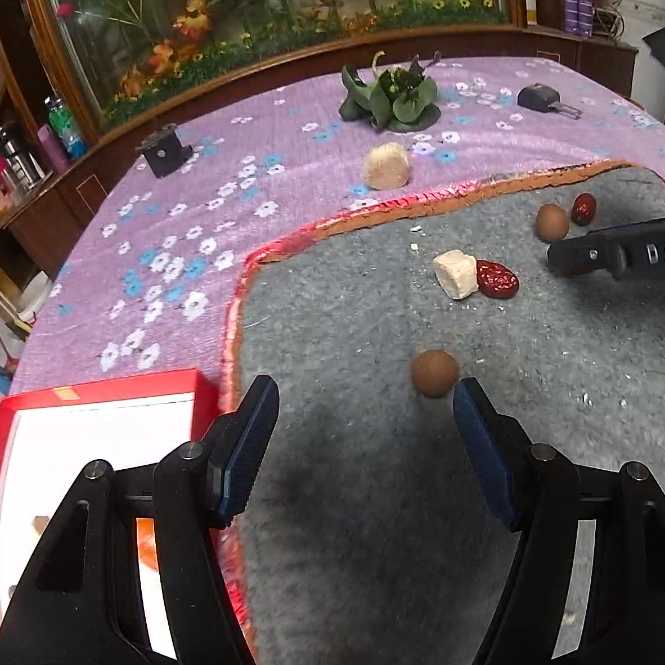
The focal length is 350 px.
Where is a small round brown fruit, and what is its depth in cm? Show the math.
Location: (435, 371)
Edges: (410, 374), (459, 374)
Apparent size = 459 - 410 = 49 px
Real size ~ 2.3 cm
Depth = focal length * real size / apparent size = 350 * 2.3 / 49 = 16.4 cm
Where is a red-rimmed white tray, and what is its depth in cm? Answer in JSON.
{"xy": [86, 399], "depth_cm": 18.2}
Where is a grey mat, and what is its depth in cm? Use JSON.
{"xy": [369, 525], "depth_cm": 12.6}
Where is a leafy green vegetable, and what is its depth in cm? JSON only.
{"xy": [395, 97], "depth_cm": 35.9}
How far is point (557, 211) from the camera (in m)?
0.20
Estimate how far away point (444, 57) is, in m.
1.08
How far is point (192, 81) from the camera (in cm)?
99.8
